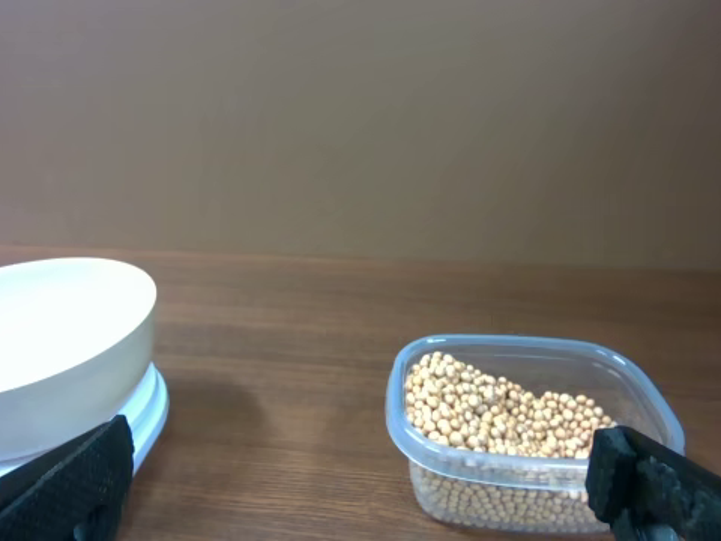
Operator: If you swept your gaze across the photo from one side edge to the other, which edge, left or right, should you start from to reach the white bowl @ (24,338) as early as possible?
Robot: left
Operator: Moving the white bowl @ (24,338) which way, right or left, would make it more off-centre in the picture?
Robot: left
